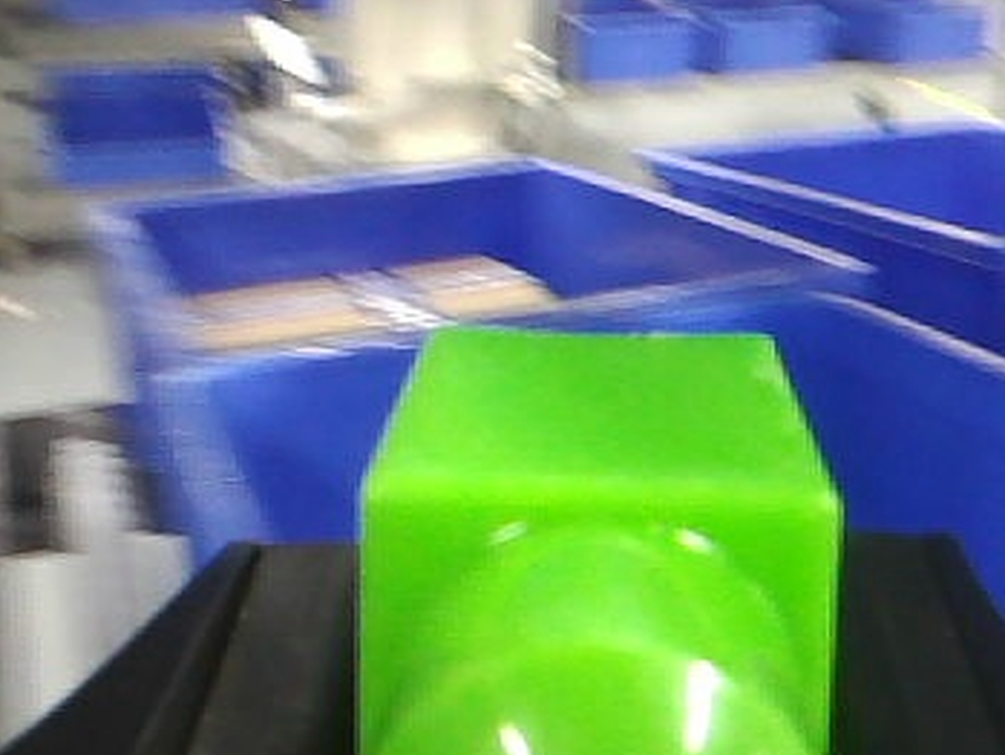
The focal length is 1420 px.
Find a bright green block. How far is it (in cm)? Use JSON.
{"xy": [600, 551], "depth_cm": 9.3}
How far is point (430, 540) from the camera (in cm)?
9.6
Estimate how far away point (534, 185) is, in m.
1.115
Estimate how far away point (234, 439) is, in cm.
61.2
